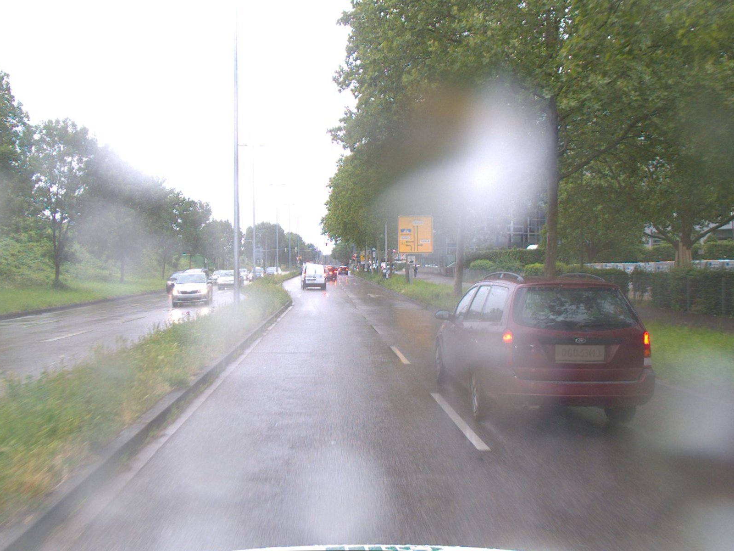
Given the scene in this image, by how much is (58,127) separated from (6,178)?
16184mm

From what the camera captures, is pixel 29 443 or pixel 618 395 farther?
pixel 618 395

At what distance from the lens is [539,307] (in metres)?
6.69

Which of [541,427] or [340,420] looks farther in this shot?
[340,420]

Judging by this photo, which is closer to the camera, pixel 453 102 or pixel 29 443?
pixel 29 443

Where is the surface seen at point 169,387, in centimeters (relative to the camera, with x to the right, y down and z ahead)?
(-222, 120, 828)

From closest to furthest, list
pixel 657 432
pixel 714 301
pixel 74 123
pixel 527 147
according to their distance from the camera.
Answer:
1. pixel 657 432
2. pixel 527 147
3. pixel 714 301
4. pixel 74 123

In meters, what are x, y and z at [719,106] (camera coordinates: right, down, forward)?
(7.86, -3.59, 16.76)

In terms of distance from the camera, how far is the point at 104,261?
70.9 metres

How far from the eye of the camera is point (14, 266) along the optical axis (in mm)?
52789

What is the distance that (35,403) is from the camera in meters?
5.90

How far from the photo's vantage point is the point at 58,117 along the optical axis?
4510 cm

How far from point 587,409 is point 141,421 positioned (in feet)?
13.1

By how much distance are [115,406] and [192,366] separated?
3.61 metres

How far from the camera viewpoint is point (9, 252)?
179ft

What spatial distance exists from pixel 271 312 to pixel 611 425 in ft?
56.1

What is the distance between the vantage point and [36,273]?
4814 cm

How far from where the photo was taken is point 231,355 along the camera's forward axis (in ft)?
40.1

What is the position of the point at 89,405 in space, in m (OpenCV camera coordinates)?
(-2.14, 0.95, 5.65)

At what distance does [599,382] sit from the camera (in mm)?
6622

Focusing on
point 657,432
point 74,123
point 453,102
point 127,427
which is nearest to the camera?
point 127,427

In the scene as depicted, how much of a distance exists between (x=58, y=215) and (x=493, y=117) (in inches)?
1328

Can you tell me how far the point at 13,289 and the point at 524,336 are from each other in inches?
1601
